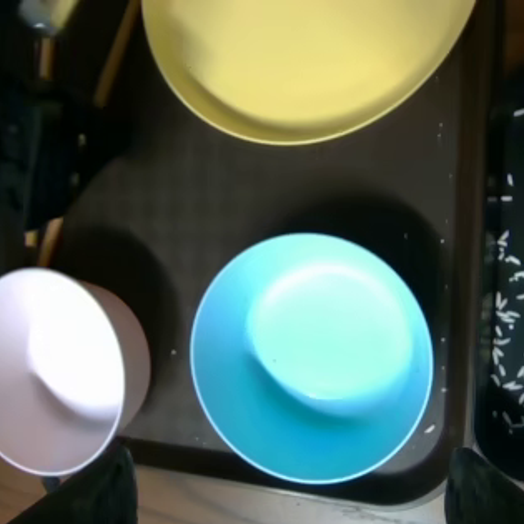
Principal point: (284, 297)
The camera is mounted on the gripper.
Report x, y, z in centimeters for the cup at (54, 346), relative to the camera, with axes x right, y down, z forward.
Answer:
(-15.3, 3.3, 35.8)
